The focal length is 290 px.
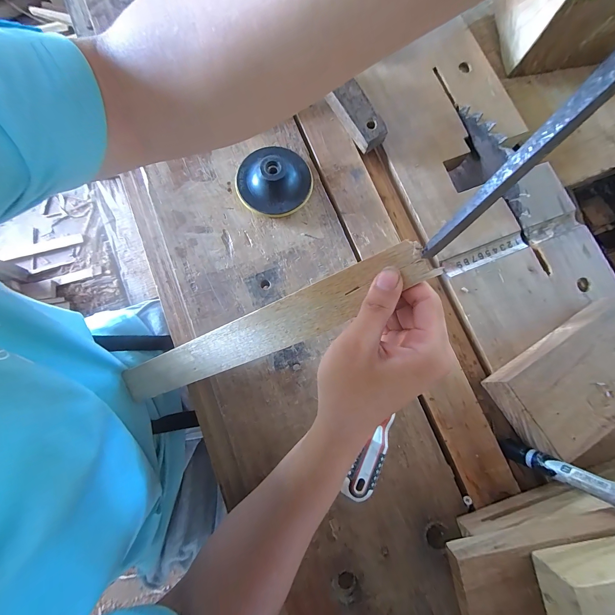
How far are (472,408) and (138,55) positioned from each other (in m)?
0.402

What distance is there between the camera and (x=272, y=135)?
373 mm

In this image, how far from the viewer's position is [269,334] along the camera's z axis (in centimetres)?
25.2

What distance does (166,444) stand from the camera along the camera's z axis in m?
0.394

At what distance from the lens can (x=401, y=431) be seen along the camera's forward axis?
314 millimetres

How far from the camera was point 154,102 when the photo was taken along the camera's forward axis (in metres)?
0.176

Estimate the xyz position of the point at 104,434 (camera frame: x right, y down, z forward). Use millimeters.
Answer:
(-187, 117, 267)

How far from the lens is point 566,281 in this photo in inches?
14.05

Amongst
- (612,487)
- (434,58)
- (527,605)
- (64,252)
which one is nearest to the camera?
(527,605)

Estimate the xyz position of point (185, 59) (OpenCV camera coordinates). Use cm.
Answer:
(-6.5, -13.0, 15.5)

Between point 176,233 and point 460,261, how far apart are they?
0.342m

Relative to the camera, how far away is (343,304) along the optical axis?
0.223 meters

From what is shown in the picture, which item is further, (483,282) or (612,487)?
(483,282)

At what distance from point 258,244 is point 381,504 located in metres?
0.308

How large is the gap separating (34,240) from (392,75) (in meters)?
1.587

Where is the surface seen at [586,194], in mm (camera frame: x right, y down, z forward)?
(464, -188, 501)

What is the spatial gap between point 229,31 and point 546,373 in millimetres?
368

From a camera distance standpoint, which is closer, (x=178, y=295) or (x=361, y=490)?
(x=361, y=490)

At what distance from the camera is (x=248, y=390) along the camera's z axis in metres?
0.315

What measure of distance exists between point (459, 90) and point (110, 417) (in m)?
0.573

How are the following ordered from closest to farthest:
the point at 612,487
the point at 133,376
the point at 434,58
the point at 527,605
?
1. the point at 527,605
2. the point at 612,487
3. the point at 133,376
4. the point at 434,58

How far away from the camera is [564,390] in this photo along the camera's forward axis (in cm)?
29.2

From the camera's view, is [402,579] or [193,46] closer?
[193,46]
